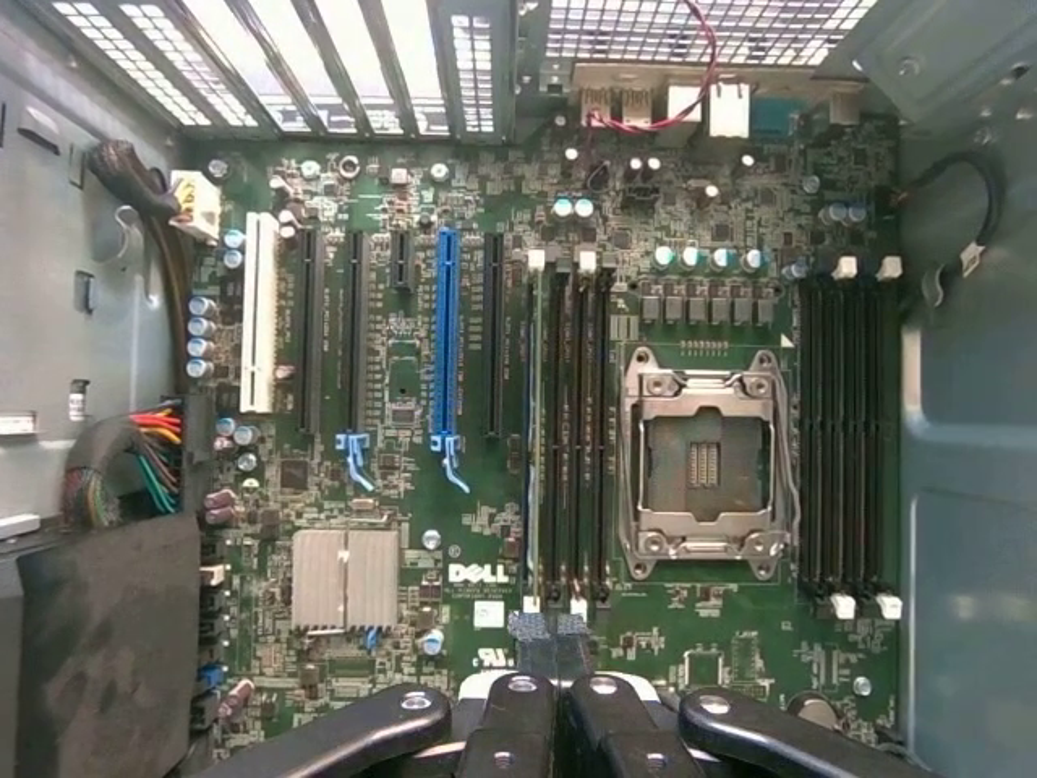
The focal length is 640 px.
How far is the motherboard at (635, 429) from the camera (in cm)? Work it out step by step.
Real span: about 30.8 cm
Edge pixels: (220, 436), (895, 426)
Span in the image = sqrt((895 - 220)^2 + (436 - 426)^2) = 675 px
Depth = focal length * real span / span in the image = 640 * 30.8 / 675 = 29.2 cm
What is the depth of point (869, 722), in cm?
29.1
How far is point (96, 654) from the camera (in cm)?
19.7
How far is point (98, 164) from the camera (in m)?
0.226
